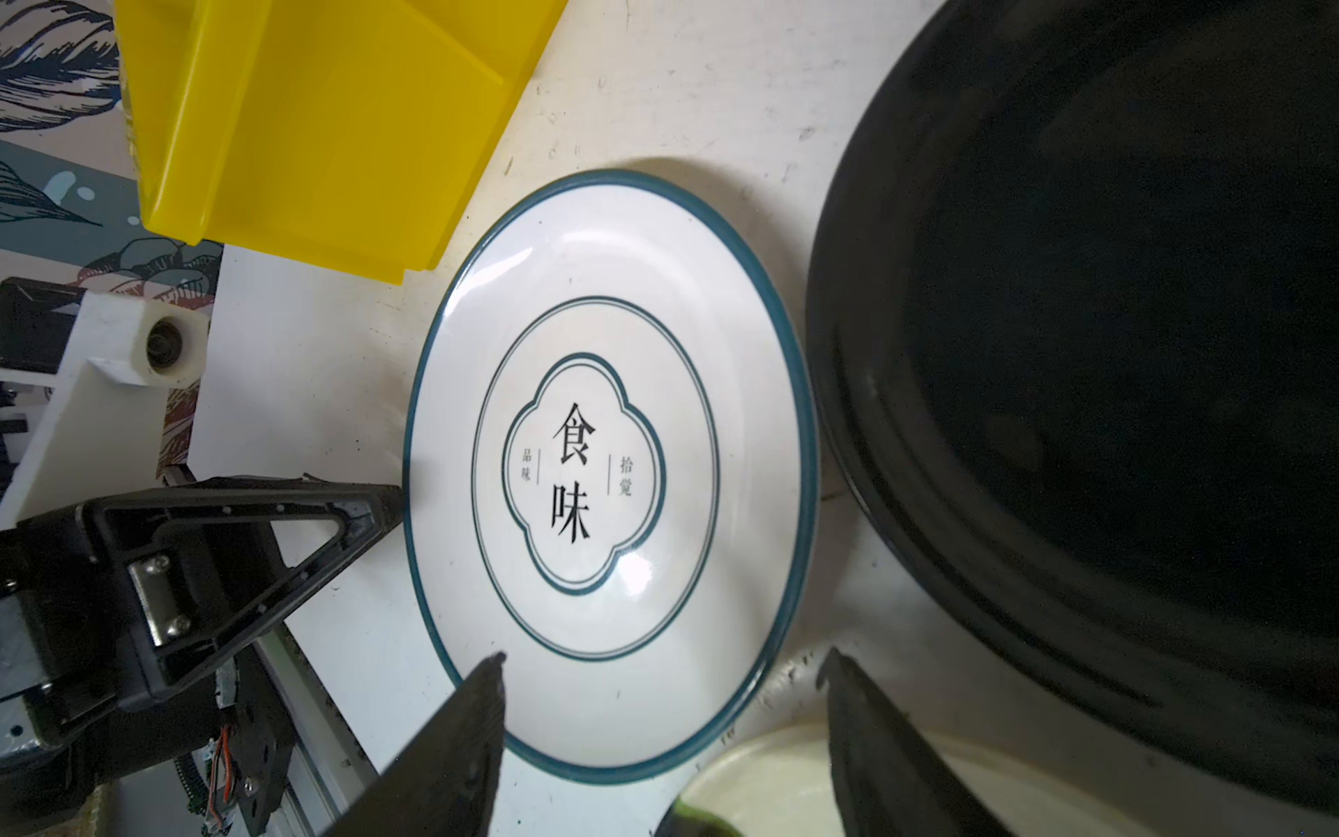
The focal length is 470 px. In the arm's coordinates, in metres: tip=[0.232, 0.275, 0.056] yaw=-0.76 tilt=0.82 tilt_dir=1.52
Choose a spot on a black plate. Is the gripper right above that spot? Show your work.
Black plate: pixel (1076, 266)
Where the gripper would land: (739, 638)
Gap right in the image ≈ 0.073 m
Gap up in the image ≈ 0.077 m
Image right, in the arm's axes = (cos(yaw), sin(yaw)) = (cos(-0.76), sin(-0.76)) = (0.725, -0.689)
Image up, in the arm's axes = (-sin(yaw), cos(yaw)) = (0.689, 0.725)
Move = gap right × image right + gap up × image up = 0.073 × (0.725, -0.689) + 0.077 × (0.689, 0.725) = (0.106, 0.006) m
New position = tip + move = (0.232, 0.275) + (0.106, 0.006) = (0.338, 0.281) m
Distance to move = √(0.106² + 0.006²) = 0.106 m
Lined up (within 0.02 m)? 0.106 ≥ 0.02, so no
